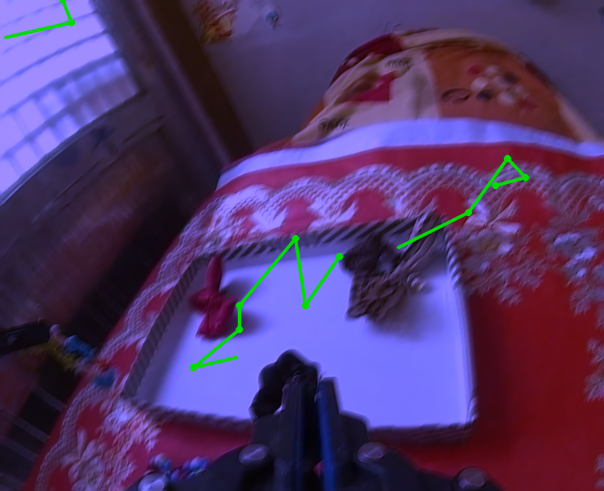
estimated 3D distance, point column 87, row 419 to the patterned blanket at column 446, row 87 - 788 millimetres
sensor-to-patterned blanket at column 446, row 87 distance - 508 millimetres
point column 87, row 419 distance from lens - 320 millimetres
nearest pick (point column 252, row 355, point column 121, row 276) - Point column 252, row 355
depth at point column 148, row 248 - 686 millimetres
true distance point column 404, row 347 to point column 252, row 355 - 152 millimetres
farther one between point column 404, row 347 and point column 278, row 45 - Point column 278, row 45
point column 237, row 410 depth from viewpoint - 263 millimetres
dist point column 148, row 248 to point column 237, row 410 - 535 millimetres
